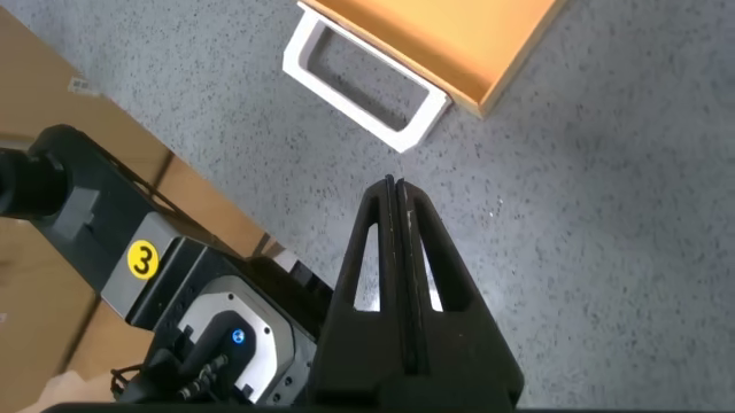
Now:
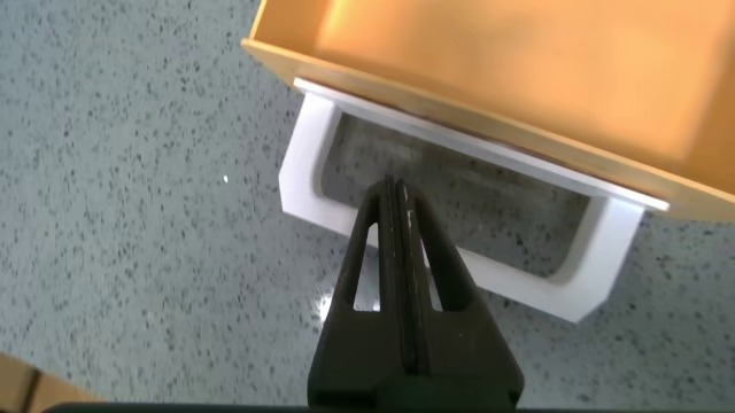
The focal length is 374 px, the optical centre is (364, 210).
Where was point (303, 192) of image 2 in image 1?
[294, 62]
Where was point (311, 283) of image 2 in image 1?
[296, 121]
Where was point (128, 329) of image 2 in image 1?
[203, 128]
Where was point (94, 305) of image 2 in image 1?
[191, 112]
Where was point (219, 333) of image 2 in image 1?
[246, 139]
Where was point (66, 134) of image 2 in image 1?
[195, 16]
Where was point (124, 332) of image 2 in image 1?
[202, 129]
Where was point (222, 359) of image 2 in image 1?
[244, 153]
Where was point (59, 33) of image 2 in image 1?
out of view
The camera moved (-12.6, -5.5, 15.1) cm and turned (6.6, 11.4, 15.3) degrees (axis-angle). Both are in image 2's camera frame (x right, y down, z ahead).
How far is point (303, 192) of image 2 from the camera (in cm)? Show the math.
In image 1: (294, 62)
Lens distortion: small
With the camera's turn undone = (294, 62) rotated by (-6.6, -11.4, -15.3) degrees = (185, 135)
Shift in x = 185 - 303 = -118 px
Pixels from centre = 185 - 364 = -179 px
Depth = (focal length * move right - pixels from centre * move ahead) / shift = (374 * (-12.6) - (-179) * 15.1) / (-118) = (-4712.4 - (-2702.9)) / (-118) = -2009.5 / (-118) = 17.0 cm
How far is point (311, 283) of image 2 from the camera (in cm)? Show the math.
In image 1: (296, 121)
Lens distortion: small
With the camera's turn undone = (296, 121) rotated by (-6.6, -11.4, -15.3) degrees = (201, 193)
Shift in x = 201 - 311 = -110 px
Pixels from centre = 201 - 364 = -163 px
Depth = (focal length * move right - pixels from centre * move ahead) / shift = (374 * (-12.6) - (-163) * 15.1) / (-110) = (-4712.4 - (-2461.3)) / (-110) = -2251.1 / (-110) = 20.5 cm
